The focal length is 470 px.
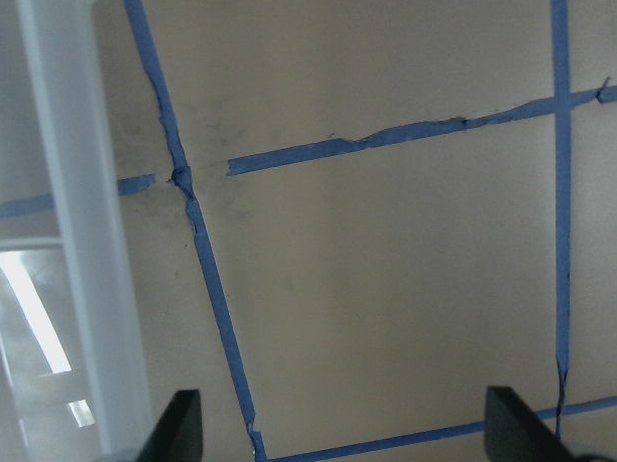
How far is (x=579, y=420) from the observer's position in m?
0.373

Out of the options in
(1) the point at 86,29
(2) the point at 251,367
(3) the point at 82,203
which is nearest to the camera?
(1) the point at 86,29

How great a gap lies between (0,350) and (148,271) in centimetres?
12.4

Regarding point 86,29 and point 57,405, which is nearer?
point 86,29

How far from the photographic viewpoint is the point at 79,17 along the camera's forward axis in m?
0.260

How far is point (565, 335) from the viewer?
346 millimetres

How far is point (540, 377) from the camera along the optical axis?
1.172 feet

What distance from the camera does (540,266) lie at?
32.5 centimetres

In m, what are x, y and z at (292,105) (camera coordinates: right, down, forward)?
(-0.009, -0.076, 0.282)

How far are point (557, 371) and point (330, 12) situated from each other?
1.008 feet

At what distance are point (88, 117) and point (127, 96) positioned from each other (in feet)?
0.090

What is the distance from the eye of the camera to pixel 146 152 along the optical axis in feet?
0.941

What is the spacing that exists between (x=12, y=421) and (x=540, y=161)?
0.418m

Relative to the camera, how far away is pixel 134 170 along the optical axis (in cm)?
29.0

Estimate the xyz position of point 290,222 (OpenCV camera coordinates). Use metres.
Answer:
(-0.012, -0.005, 0.306)

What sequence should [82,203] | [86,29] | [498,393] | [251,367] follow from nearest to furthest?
[498,393] → [86,29] → [82,203] → [251,367]

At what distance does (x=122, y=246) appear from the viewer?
12.03 inches

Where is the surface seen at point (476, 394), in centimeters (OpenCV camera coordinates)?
(12.9, 12.6, 35.9)

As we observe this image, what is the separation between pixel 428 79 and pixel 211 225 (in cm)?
16.4

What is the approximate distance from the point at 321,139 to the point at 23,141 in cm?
18.0

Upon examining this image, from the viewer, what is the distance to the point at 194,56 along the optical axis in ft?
0.886

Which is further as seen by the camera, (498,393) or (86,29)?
(86,29)

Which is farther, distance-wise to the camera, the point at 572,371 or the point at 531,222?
the point at 572,371
